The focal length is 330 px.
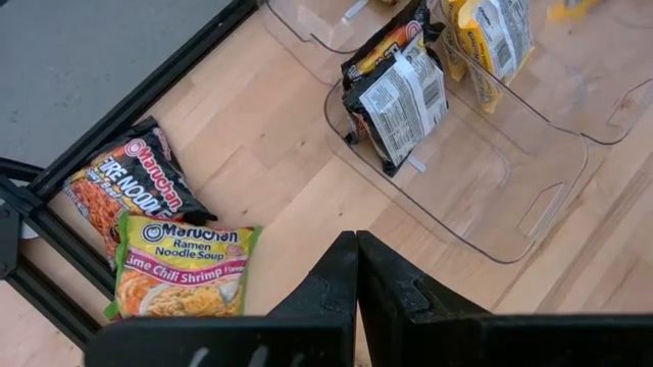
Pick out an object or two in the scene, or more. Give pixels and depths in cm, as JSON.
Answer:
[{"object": "dark packet", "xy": [124, 194], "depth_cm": 35.5}, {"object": "lime-chili packet", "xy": [180, 270], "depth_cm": 34.7}]

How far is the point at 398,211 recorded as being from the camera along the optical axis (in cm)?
42.2

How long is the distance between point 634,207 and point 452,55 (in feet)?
1.098

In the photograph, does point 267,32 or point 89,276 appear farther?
point 267,32

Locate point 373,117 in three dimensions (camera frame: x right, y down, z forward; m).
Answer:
(0.044, -0.068, 0.326)

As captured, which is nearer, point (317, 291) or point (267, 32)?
point (317, 291)

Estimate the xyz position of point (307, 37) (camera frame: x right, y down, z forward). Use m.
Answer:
(-0.028, -0.197, 0.435)

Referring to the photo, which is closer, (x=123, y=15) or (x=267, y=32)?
(x=267, y=32)

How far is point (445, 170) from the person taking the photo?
0.434 metres

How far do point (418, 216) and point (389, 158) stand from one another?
0.090 m

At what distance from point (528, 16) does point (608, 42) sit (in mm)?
195

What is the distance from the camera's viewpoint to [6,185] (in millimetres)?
348

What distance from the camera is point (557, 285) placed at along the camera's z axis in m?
0.431

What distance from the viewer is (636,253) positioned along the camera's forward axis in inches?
17.61

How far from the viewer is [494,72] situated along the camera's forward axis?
0.389m

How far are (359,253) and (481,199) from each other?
0.400 m

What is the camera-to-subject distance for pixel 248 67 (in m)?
0.422

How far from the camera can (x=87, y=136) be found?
374mm
